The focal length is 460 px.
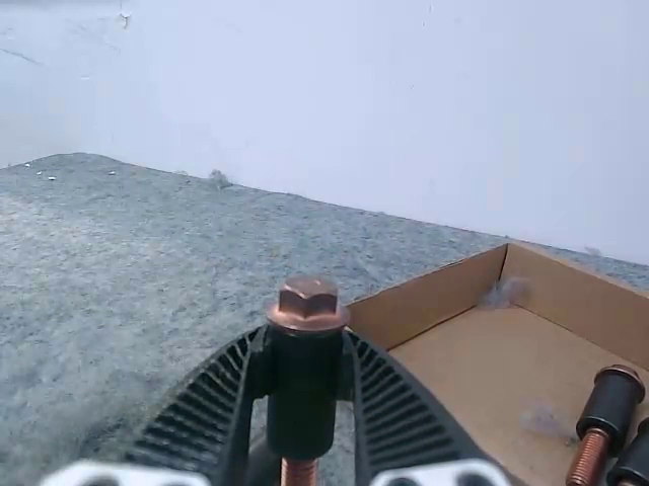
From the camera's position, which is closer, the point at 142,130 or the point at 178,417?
the point at 178,417

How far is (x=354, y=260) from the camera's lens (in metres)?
0.395

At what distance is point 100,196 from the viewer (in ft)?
1.754

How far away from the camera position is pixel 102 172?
635 millimetres

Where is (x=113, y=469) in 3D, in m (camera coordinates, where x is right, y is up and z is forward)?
(-0.034, -0.035, 0.071)

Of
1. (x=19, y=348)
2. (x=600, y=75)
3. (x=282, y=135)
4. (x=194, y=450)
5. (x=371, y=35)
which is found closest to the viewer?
(x=194, y=450)

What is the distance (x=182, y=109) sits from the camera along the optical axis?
59.8cm

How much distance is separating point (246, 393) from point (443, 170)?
396 mm

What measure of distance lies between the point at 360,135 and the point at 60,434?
38.1 cm

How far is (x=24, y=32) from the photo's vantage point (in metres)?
0.684

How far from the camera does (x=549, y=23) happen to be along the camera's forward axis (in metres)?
0.375

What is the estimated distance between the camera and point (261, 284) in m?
0.351

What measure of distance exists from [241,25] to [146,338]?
0.381 m

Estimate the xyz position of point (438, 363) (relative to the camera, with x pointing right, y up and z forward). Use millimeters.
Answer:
(63, -73, 276)

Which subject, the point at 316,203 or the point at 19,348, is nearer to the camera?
the point at 19,348

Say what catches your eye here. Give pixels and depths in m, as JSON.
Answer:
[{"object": "pale wall", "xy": [405, 111], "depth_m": 0.459}, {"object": "upright black sleeve", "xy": [303, 389], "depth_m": 0.119}]

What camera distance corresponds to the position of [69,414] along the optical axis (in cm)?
22.1

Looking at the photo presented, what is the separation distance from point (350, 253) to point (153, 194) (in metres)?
0.277
